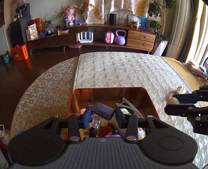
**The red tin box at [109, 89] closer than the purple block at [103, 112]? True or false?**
false

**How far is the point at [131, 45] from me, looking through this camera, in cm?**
That's 148.9 cm.

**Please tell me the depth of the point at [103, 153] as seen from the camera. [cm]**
It's about 4.7 cm away.

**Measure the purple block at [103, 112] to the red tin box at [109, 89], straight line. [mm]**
That's roughly 91 mm.

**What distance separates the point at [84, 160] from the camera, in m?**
0.042 m, roughly.

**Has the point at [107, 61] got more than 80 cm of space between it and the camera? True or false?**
false

